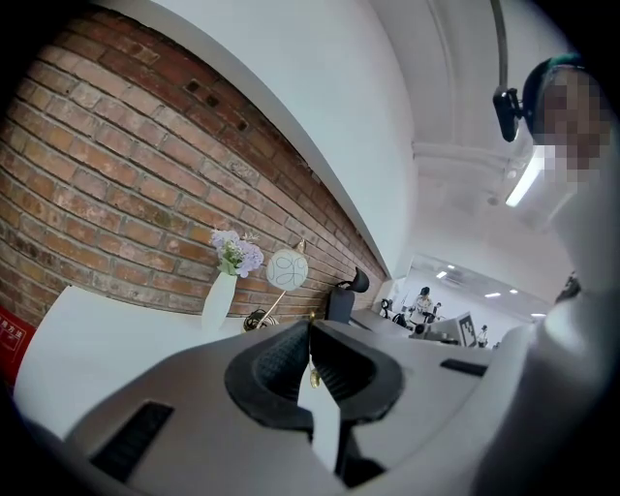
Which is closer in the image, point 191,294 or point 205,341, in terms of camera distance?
point 205,341

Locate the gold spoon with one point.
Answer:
(314, 375)

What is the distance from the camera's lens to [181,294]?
36.4 cm

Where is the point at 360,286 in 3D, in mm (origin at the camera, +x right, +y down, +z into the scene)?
(358, 271, 987)

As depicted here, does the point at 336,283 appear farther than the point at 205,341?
Yes

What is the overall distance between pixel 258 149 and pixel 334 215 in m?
0.533

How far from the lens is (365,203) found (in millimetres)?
762

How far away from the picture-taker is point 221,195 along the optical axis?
0.385 m

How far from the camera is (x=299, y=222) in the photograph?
2.134 ft

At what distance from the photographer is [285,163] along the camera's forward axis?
50.4 centimetres

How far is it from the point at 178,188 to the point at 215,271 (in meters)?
0.278

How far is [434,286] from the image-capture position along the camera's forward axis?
4.588 meters

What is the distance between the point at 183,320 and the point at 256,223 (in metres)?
0.409

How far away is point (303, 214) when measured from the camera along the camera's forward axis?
2.143 feet

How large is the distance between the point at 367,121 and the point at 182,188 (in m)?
0.823

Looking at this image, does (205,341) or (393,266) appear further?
(393,266)

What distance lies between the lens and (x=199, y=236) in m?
0.371

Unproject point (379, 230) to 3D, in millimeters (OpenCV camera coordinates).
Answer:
(530, -139, 1059)
